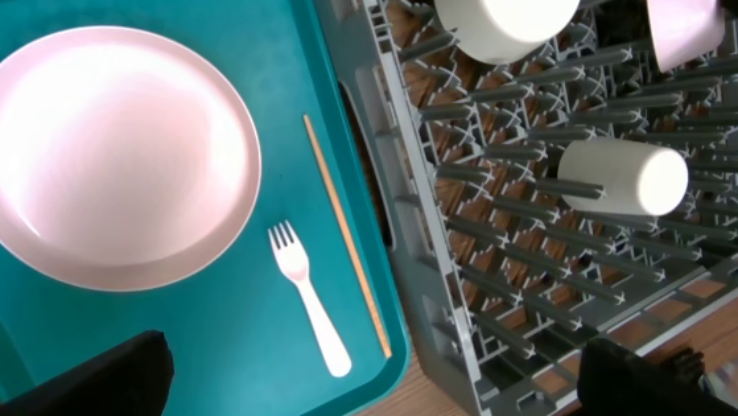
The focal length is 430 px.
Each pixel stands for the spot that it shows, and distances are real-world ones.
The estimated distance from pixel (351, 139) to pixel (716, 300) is 0.384 m.
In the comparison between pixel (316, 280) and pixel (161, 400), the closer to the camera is pixel (161, 400).
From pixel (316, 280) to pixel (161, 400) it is 0.289 m.
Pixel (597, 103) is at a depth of 0.438 m.
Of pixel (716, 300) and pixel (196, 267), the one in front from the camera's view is pixel (196, 267).
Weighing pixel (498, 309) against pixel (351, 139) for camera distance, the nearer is pixel (351, 139).
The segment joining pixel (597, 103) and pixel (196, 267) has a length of 0.415 m.
